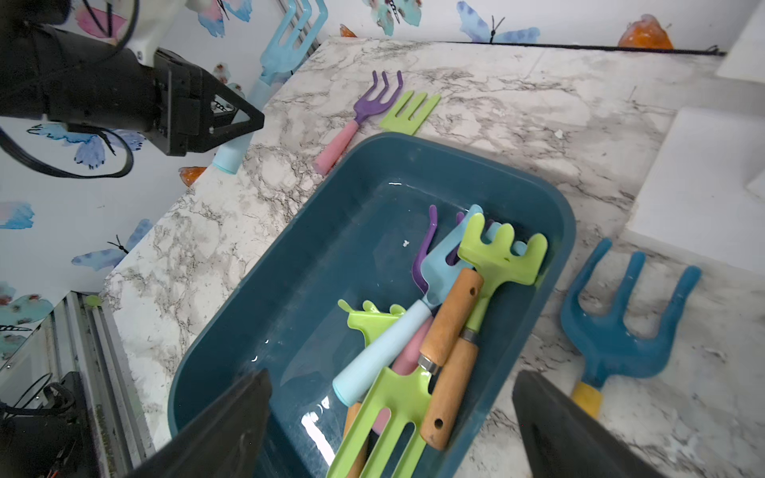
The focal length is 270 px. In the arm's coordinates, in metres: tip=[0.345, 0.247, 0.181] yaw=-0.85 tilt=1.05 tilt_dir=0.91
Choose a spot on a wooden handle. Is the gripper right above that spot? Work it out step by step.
Wooden handle: pixel (458, 369)
Going straight down, the gripper lands at: (443, 405)
Gap right in the picture ≈ 0.015 m
Gap up in the picture ≈ 0.023 m
Picture right, in the arm's axes = (cos(yaw), sin(yaw)) = (cos(-0.85), sin(-0.85)) = (0.660, -0.751)
Picture up, in the arm's axes = (-sin(yaw), cos(yaw)) = (0.751, 0.660)
Move = gap right · picture right + gap up · picture up = 0.015 · (0.660, -0.751) + 0.023 · (0.751, 0.660) = (0.027, 0.004) m
Target = tip + move = (0.345, 0.247) + (0.027, 0.004) = (0.372, 0.251) m
Distance to move = √(0.027² + 0.004²) = 0.027 m
Lined up (within 0.02 m)? 0.027 ≥ 0.02, so no
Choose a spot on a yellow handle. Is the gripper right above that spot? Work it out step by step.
Yellow handle: pixel (588, 397)
Going straight down, the gripper lands at: (443, 405)
Gap right in the picture ≈ 0.102 m
Gap up in the picture ≈ 0.005 m
Picture right, in the arm's axes = (cos(yaw), sin(yaw)) = (cos(-0.85), sin(-0.85)) = (0.660, -0.751)
Picture up, in the arm's axes = (-sin(yaw), cos(yaw)) = (0.751, 0.660)
Move = gap right · picture right + gap up · picture up = 0.102 · (0.660, -0.751) + 0.005 · (0.751, 0.660) = (0.071, -0.073) m
Target = tip + move = (0.345, 0.247) + (0.071, -0.073) = (0.416, 0.174) m
Distance to move = √(0.071² + (-0.073)²) = 0.102 m
Lined up (within 0.02 m)? 0.102 ≥ 0.02, so no
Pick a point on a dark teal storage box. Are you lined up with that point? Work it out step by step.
Dark teal storage box: pixel (338, 254)
Going straight down, the gripper lands at: (443, 405)
Gap right in the picture ≈ -0.116 m
Gap up in the picture ≈ 0.153 m
Picture right, in the arm's axes = (cos(yaw), sin(yaw)) = (cos(-0.85), sin(-0.85)) = (0.660, -0.751)
Picture up, in the arm's axes = (-sin(yaw), cos(yaw)) = (0.751, 0.660)
Move = gap right · picture right + gap up · picture up = -0.116 · (0.660, -0.751) + 0.153 · (0.751, 0.660) = (0.038, 0.188) m
Target = tip + move = (0.345, 0.247) + (0.038, 0.188) = (0.383, 0.435) m
Distance to move = √(0.038² + 0.188²) = 0.192 m
Lined up (within 0.02 m)? 0.192 ≥ 0.02, so no
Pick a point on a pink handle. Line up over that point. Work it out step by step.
Pink handle: pixel (328, 158)
Going straight down, the gripper lands at: (443, 405)
Gap right in the picture ≈ -0.145 m
Gap up in the picture ≈ 0.311 m
Picture right, in the arm's axes = (cos(yaw), sin(yaw)) = (cos(-0.85), sin(-0.85)) = (0.660, -0.751)
Picture up, in the arm's axes = (-sin(yaw), cos(yaw)) = (0.751, 0.660)
Move = gap right · picture right + gap up · picture up = -0.145 · (0.660, -0.751) + 0.311 · (0.751, 0.660) = (0.138, 0.314) m
Target = tip + move = (0.345, 0.247) + (0.138, 0.314) = (0.483, 0.561) m
Distance to move = √(0.138² + 0.314²) = 0.343 m
Lined up already (within 0.02 m)? 0.343 ≥ 0.02, so no
